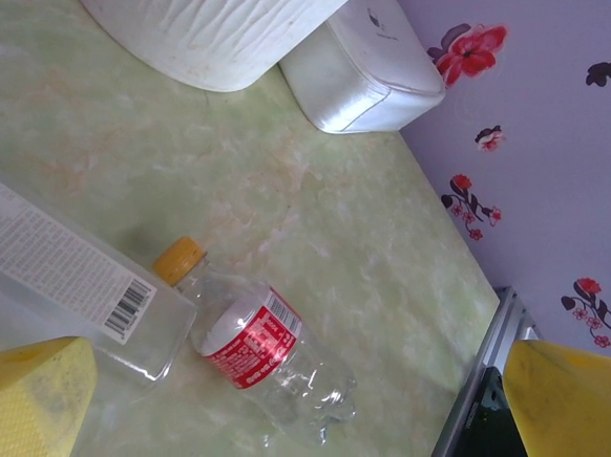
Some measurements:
Decreasing the gripper's distance from the red label at [259, 347] requires a lateral move to the left.
The barcode label at [276, 304] reaches the orange cap at [185, 253] after moving, by the camera's directions, 6 cm left, 3 cm up and 1 cm back.
In image terms, the vertical direction the red label at [259, 347] must move to reach the orange cap at [185, 253] is up.
